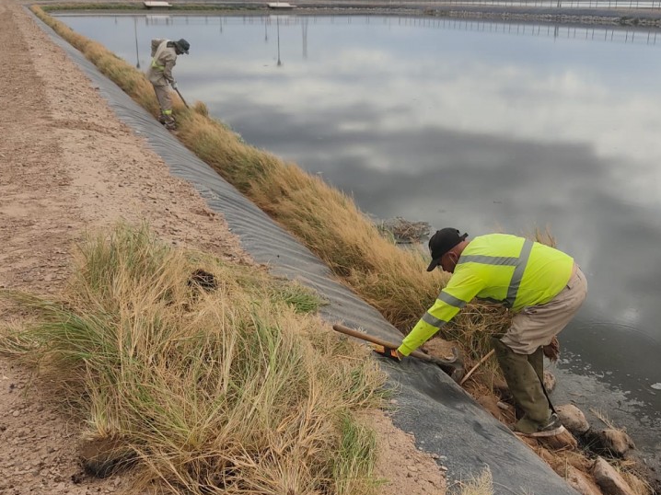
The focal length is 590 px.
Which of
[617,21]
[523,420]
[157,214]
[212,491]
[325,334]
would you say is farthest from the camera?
[617,21]

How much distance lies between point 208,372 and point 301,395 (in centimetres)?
47

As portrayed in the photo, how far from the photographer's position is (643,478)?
4.41 metres

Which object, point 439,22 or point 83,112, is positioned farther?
point 439,22

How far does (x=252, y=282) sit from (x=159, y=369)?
1597 mm

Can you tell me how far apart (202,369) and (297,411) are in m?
0.54

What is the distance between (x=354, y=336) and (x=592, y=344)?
11.3 ft

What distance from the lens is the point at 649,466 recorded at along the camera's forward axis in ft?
14.9

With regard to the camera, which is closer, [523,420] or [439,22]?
[523,420]

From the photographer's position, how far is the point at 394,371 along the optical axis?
3838mm

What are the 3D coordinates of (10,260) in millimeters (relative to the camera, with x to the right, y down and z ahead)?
(-2482, 104, 4593)

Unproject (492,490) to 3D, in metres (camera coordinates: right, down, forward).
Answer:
(0.76, 1.14, 2.76)

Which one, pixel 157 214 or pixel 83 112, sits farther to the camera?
pixel 83 112

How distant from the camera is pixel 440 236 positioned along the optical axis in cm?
397

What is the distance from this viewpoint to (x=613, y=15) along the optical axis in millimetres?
48144

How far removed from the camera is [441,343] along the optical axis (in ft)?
16.9

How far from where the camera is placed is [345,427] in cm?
281

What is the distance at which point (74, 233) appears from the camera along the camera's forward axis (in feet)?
16.8

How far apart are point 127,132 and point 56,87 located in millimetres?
3509

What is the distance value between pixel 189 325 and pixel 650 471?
145 inches

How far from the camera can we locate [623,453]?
4614 mm

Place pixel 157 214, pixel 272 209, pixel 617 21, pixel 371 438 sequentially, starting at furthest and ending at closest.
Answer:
pixel 617 21
pixel 272 209
pixel 157 214
pixel 371 438

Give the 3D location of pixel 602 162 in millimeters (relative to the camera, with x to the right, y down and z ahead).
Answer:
(5277, -1652, 11484)
